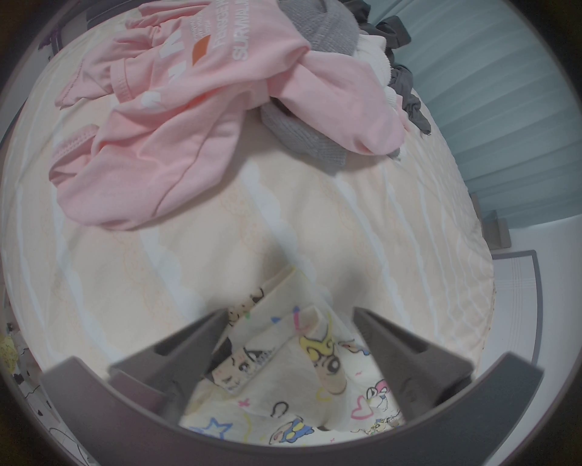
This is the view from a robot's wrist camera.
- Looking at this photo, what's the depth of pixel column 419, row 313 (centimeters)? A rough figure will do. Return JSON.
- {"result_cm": 17}
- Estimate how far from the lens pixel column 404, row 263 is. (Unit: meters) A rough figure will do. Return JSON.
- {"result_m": 0.16}
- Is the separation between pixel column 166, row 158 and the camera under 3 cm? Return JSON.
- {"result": false}
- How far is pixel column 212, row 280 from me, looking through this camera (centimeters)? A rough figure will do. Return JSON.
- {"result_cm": 9}
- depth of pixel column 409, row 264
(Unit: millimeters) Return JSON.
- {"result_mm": 168}
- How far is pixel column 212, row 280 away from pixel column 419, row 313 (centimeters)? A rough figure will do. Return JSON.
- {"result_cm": 26}
